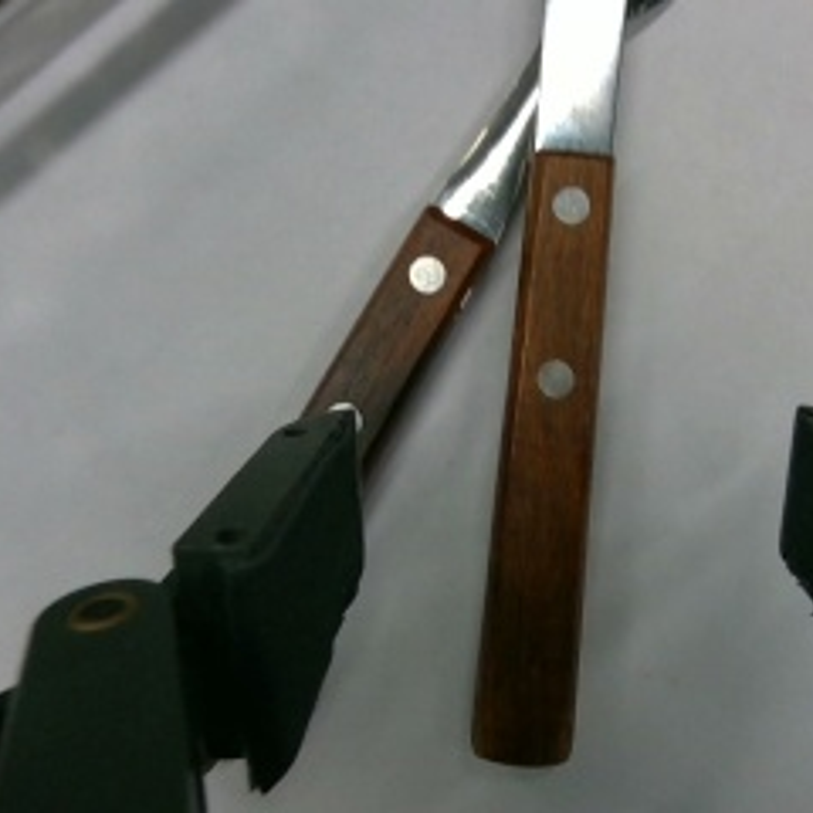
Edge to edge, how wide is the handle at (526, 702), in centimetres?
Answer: 1.4 centimetres
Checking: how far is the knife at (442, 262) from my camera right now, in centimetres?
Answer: 11.7 centimetres
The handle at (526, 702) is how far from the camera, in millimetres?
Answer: 115 millimetres
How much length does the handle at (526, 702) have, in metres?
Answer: 0.096 metres
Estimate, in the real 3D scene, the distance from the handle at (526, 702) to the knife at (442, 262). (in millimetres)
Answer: 71 millimetres
